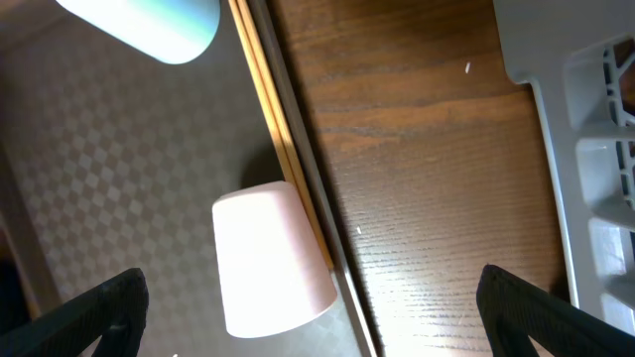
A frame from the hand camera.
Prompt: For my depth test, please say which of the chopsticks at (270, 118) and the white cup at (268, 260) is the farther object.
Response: the chopsticks

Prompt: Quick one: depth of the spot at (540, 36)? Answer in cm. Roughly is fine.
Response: around 17 cm

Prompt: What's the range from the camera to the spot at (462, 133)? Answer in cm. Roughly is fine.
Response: around 22 cm

